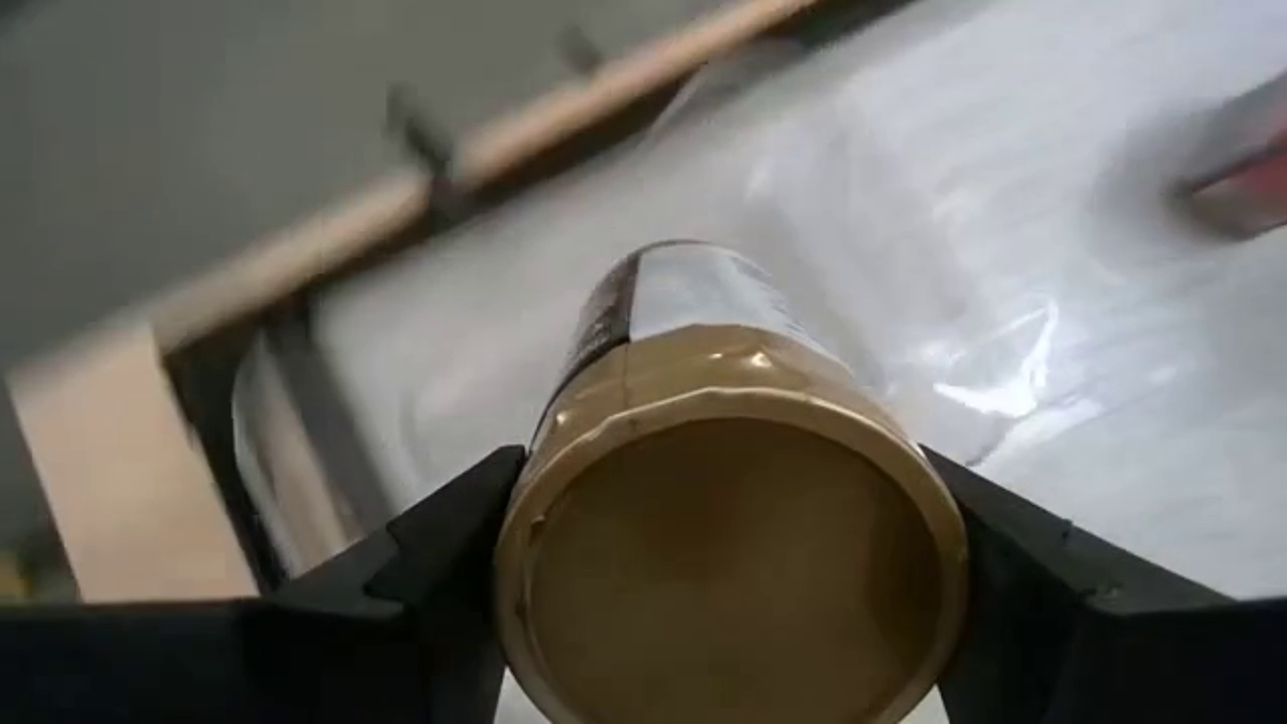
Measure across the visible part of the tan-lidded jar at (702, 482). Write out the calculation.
Real span: about 4.9 cm
Endpoints: (517, 482), (942, 482)
Span in the image = 942 - 517 = 425 px
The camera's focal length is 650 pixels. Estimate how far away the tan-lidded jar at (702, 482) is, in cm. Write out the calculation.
Distance = focal length * real span / span in the image = 650 * 4.9 / 425 = 7.5 cm
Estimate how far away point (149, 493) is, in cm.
36.3
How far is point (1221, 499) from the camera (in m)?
0.307
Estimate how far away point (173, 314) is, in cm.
35.5
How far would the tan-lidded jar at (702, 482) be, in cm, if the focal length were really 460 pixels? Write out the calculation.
Distance = focal length * real span / span in the image = 460 * 4.9 / 425 = 5.3 cm
